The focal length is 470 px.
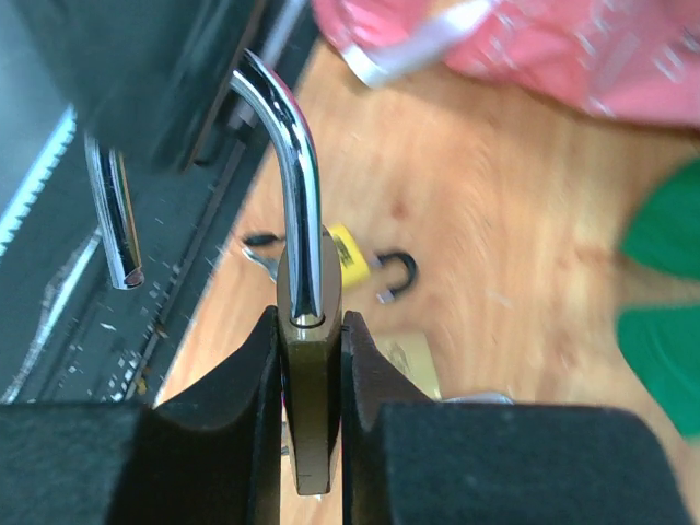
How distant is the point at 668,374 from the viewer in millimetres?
221

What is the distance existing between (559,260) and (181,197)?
30.7 centimetres

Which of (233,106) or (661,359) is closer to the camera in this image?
(661,359)

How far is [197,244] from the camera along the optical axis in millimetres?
348

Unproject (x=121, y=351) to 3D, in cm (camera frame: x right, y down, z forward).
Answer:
(-15.5, 6.1, 31.5)

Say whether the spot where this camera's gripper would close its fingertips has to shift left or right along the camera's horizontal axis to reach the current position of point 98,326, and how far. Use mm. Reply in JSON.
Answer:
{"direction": "left", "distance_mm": 162}

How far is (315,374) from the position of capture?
10.7 cm

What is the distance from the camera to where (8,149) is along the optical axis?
34.1cm

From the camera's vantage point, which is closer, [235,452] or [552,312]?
[235,452]

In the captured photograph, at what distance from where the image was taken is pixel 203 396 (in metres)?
0.08

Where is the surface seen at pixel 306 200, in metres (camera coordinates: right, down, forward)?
(-0.009, -0.012, 0.095)

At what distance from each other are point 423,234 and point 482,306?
0.07 meters

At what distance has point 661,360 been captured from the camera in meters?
0.22

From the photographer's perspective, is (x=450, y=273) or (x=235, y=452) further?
(x=450, y=273)

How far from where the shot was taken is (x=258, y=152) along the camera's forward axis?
38.0 cm

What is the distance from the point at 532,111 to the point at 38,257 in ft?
1.39

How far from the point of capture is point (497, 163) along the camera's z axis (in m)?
0.41

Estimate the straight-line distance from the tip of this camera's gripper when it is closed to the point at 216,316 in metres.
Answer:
0.20

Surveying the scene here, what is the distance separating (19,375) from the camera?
0.978 feet

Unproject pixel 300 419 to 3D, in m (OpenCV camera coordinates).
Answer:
(-0.012, 0.038, 0.113)

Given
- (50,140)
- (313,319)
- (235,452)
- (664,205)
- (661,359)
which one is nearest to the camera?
(235,452)

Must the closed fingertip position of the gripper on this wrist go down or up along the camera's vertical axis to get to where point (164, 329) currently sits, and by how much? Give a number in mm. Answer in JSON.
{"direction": "down", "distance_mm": 28}

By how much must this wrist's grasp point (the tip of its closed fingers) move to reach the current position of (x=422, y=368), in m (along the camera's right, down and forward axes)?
(0.061, 0.056, 0.188)

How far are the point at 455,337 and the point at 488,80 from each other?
0.791 ft

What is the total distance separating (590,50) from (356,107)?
7.18 inches

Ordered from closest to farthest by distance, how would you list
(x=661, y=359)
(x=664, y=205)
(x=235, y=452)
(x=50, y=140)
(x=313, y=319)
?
1. (x=235, y=452)
2. (x=313, y=319)
3. (x=661, y=359)
4. (x=50, y=140)
5. (x=664, y=205)

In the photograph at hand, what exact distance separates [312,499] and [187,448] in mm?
296
